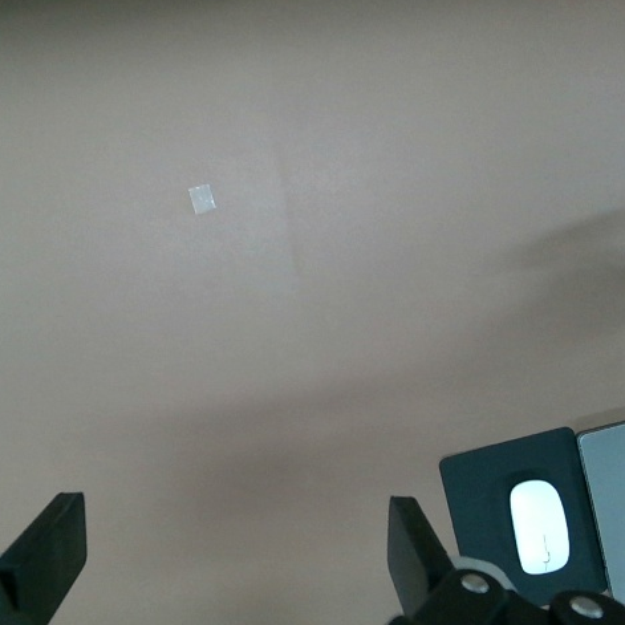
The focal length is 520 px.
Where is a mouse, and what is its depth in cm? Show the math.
Location: (539, 519)
Edge pixels: (532, 481), (548, 572)
Size in pixels = sqrt((548 - 532)^2 + (572 - 481)^2) = 92 px
True size: about 11.3 cm
Distance = focal length * true size / size in pixels = 520 * 11.3 / 92 = 63.9 cm
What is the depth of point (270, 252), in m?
0.590
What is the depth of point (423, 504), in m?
0.608
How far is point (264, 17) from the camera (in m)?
0.570
